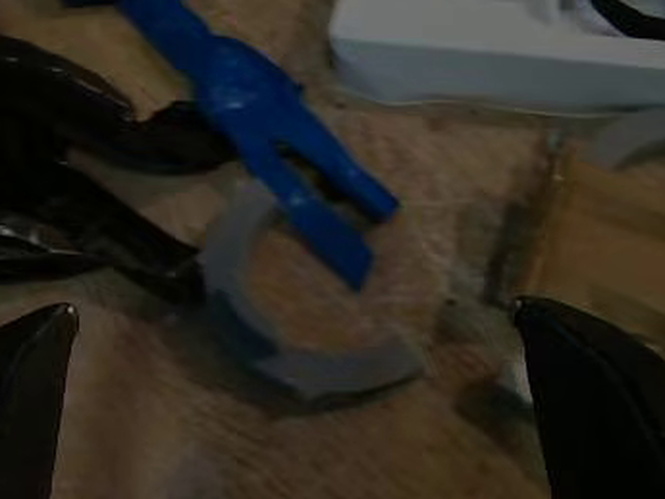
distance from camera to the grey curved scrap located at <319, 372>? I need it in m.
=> 0.180 m.
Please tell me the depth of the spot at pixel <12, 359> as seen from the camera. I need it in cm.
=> 8.4 cm.
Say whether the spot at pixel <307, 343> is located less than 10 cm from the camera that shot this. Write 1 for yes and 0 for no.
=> 0
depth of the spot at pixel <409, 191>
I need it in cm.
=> 21.1 cm.
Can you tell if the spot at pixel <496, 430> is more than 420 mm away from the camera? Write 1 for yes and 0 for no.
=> 0
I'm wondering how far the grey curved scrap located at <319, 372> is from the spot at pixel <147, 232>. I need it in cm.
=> 5.9 cm.
